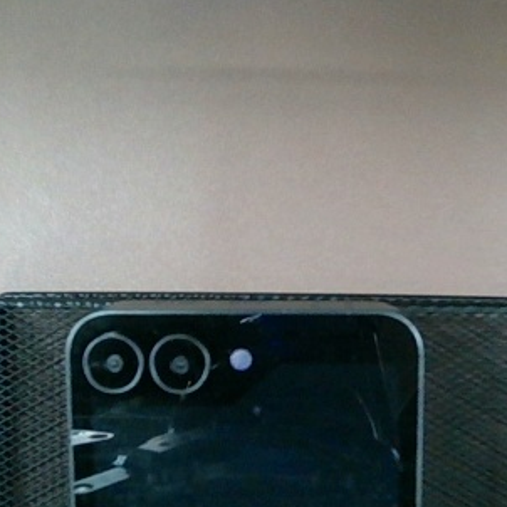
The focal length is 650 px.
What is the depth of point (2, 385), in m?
0.268
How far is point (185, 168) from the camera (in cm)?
27.1
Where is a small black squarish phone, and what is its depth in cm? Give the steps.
Position in the image: (249, 432)
Endpoints: (71, 497), (418, 497)
Size in pixels = 418 - 71 = 347 px
Actual size ~ 7.2 cm
Distance from the camera = focal length * actual size / size in pixels = 650 * 7.2 / 347 = 13.5 cm
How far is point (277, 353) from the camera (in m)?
0.132
